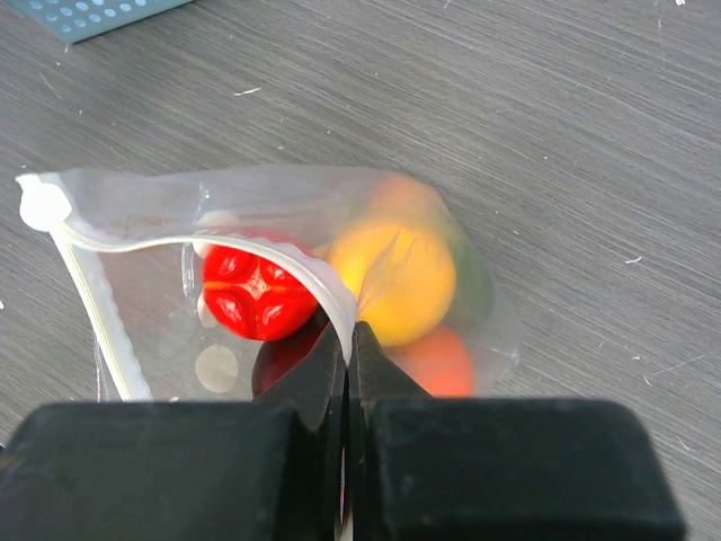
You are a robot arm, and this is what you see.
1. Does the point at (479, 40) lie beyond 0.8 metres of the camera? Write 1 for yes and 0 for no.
0
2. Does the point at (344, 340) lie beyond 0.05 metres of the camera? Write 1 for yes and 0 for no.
1
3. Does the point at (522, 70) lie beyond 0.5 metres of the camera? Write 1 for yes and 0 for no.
0
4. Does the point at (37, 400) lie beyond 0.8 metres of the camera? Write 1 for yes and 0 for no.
0
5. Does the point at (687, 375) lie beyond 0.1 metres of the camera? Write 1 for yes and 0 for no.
1
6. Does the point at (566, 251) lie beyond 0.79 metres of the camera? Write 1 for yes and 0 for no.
0
